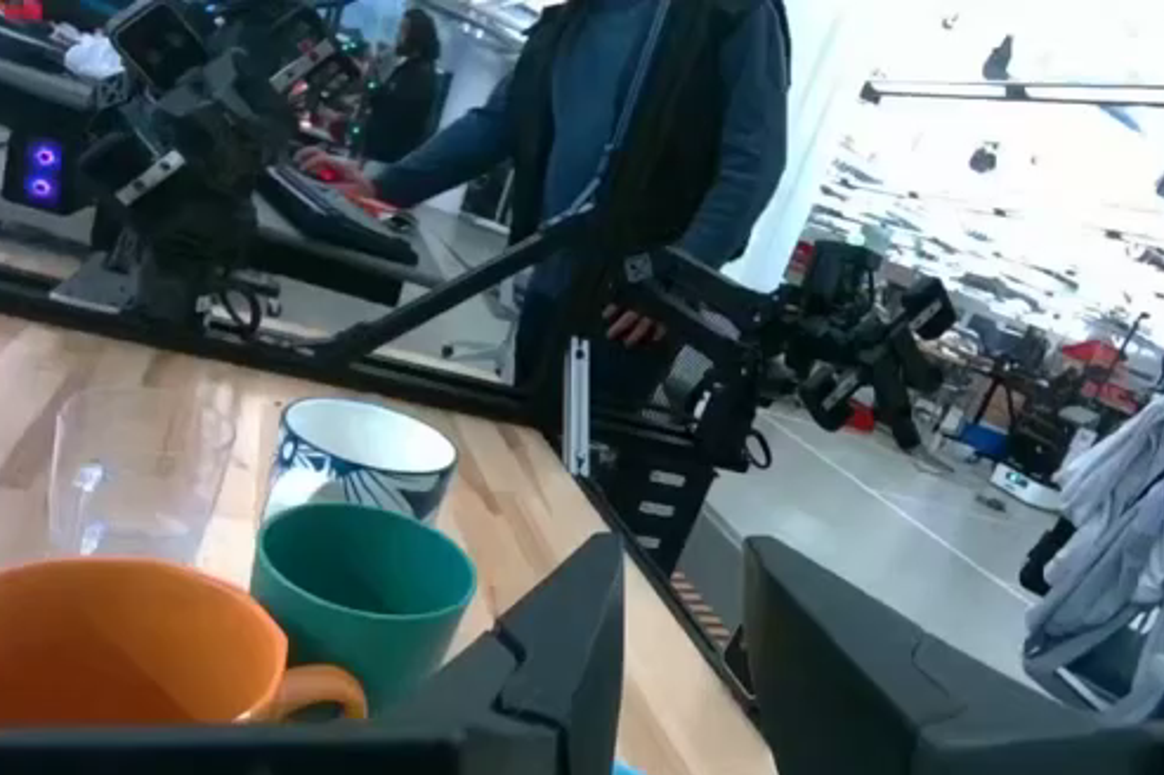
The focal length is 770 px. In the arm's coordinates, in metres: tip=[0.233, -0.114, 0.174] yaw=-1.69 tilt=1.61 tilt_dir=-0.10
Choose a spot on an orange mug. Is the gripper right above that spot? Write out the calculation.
Orange mug: at (72, 641)
Where the gripper would land: below the image
Error right in the image ≈ -0.138 m
Error up in the image ≈ 0.104 m
Image right, in the arm's axes = (cos(yaw), sin(yaw)) = (cos(-1.69), sin(-1.69)) = (-0.119, -0.993)
Image up, in the arm's axes = (-sin(yaw), cos(yaw)) = (0.993, -0.119)
Move = error right × image right + error up × image up = -0.138 × (-0.119, -0.993) + 0.104 × (0.993, -0.119) = (0.120, 0.125) m
Goal = tip + move = (0.233, -0.114) + (0.120, 0.125) = (0.353, 0.011) m
Distance to move = √(0.120² + 0.125²) = 0.173 m
Lined up (within 0.02 m)? 0.173 ≥ 0.02, so no
